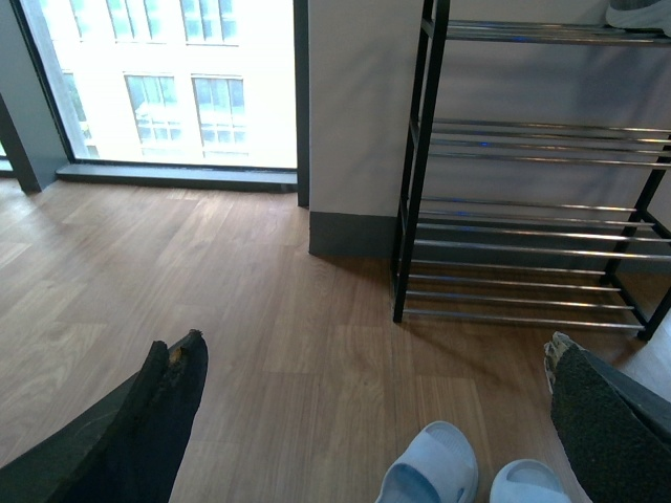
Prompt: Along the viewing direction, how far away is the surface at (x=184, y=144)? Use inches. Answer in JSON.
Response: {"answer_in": 56.8}

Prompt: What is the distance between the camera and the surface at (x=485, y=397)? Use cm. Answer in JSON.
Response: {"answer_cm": 69.6}

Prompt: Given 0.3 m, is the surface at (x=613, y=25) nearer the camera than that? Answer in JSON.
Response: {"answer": false}

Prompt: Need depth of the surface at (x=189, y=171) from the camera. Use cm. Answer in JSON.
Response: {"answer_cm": 141.7}

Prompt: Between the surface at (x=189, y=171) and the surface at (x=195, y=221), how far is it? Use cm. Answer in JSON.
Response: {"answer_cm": 33.0}

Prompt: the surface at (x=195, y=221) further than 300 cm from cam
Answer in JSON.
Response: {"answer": false}

